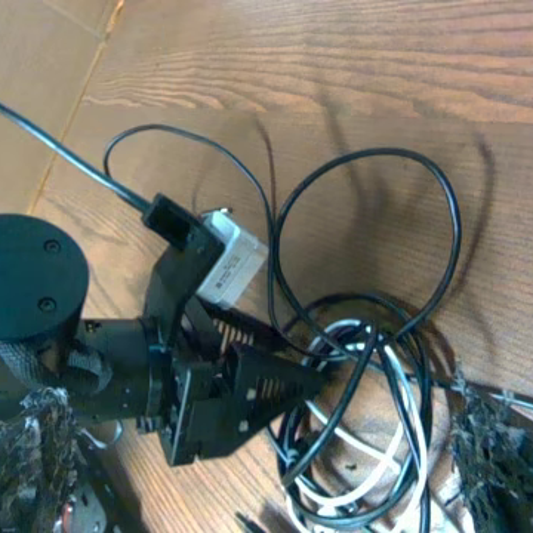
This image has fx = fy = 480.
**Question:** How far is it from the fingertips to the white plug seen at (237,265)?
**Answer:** Around 0.165 meters to the white plug seen at (237,265).

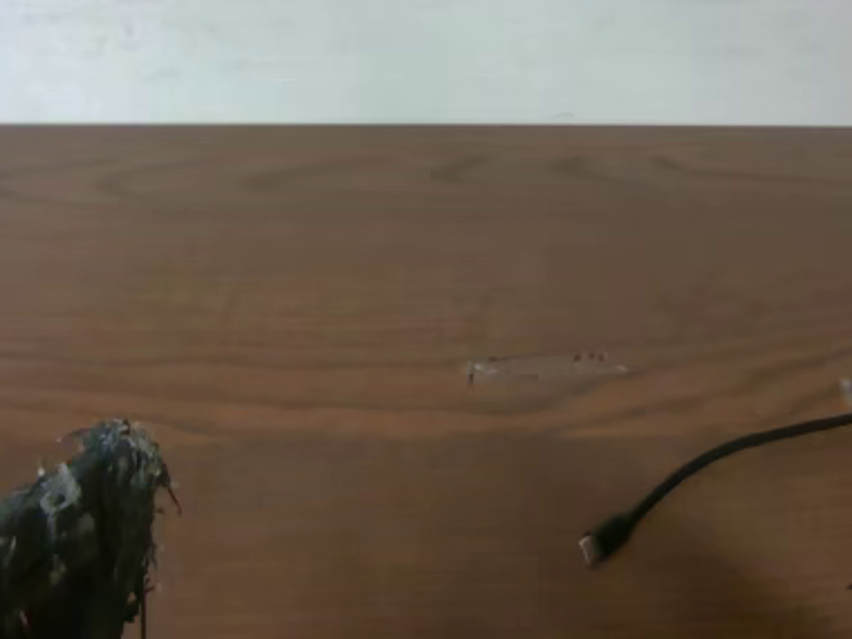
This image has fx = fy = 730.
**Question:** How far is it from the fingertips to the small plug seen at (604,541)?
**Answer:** Around 0.205 meters to the small plug seen at (604,541).

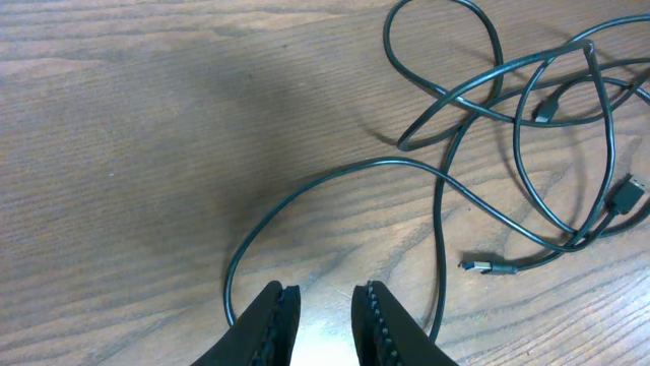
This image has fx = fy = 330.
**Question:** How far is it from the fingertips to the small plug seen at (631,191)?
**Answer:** Around 0.297 meters to the small plug seen at (631,191).

